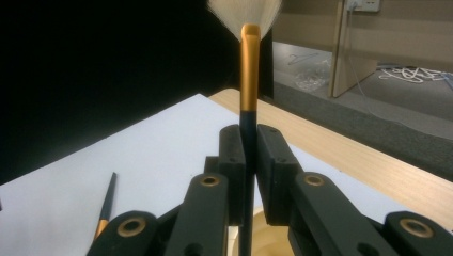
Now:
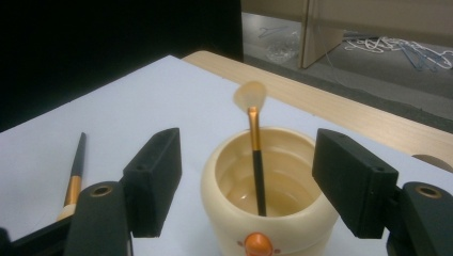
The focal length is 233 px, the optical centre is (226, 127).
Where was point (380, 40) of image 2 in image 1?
[419, 68]
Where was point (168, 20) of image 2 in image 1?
[200, 54]
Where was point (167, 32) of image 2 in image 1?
[198, 64]
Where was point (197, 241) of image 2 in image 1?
out of view
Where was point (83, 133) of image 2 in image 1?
[114, 173]
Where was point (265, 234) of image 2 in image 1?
out of view
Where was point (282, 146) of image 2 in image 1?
hidden
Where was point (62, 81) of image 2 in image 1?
[101, 110]
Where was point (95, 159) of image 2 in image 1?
[122, 202]
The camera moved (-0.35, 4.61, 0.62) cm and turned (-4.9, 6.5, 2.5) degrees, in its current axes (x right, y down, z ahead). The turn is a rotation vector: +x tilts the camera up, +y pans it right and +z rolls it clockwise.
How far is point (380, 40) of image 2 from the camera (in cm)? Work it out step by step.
Match in image 1: (419, 68)
Lens distortion: small
Without the rotation = (419, 68) rotated by (4.9, -6.5, -2.5) degrees = (379, 45)
Shift in y = 45 - 40 = 5 px, too small to triangulate
Depth ≈ 195.7 cm
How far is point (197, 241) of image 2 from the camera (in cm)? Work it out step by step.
Match in image 1: out of view, so can't triangulate
Depth ≈ 23.2 cm
